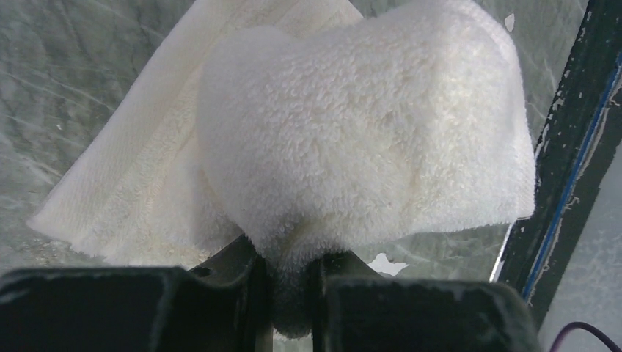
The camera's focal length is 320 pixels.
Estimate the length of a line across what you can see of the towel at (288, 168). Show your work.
True size ≈ 16.6 cm
Edge pixels: (71, 168), (534, 168)
Size in pixels = 534 - 71 = 463 px
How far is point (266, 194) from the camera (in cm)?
8.9
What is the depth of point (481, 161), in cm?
9.0
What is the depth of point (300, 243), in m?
0.089
